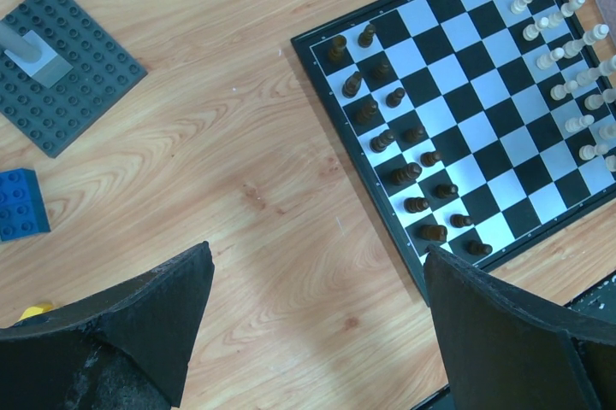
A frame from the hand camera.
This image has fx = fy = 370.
Prompt: To center the gripper on the board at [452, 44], go left or right?
Response: right

Prompt: Quick one: lateral offset from the jaws to the dark grey studded baseplate?
Response: left 26.3cm

Prompt: Does the TCP fall short of the board after 20cm along its heading? Yes or no?
Response: yes

Prompt: How far is the blue block at [16, 196] beyond where the jaws currently end, along the gripper axis?
Response: 14.1cm

Prompt: Lateral offset direction of the blue block at [16, 196] relative to the TCP: left or right?
Response: left

